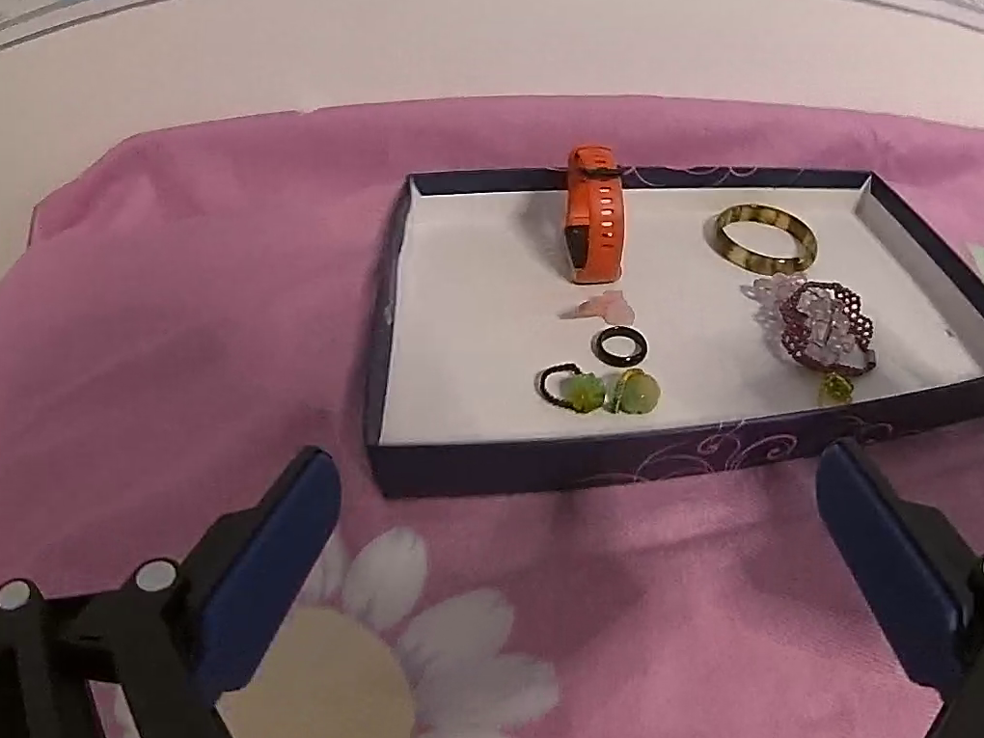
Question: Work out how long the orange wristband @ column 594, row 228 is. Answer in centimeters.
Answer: about 6.6cm

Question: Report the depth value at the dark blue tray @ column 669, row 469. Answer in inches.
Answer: about 7.9in

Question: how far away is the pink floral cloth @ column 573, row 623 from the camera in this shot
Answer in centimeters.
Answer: about 15.9cm

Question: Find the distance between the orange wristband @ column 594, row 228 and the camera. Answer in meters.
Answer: about 0.262m

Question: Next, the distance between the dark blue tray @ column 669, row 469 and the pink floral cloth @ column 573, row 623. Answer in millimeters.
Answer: about 65mm

